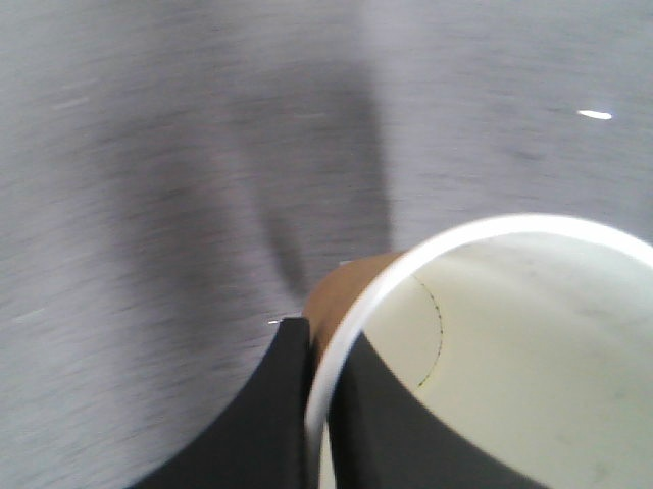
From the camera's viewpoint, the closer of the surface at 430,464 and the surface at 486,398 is the surface at 430,464.
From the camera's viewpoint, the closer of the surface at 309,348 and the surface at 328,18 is the surface at 309,348.
